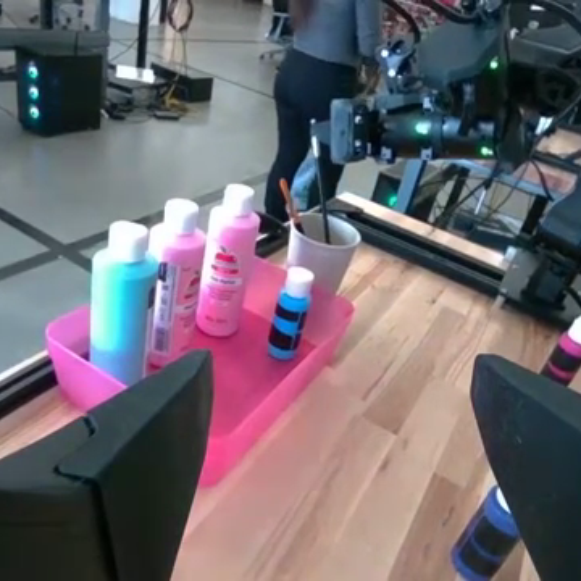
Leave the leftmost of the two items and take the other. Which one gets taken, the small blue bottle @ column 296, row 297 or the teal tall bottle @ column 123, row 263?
The small blue bottle.
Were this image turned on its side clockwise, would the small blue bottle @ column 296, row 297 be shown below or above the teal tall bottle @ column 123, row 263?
Below.
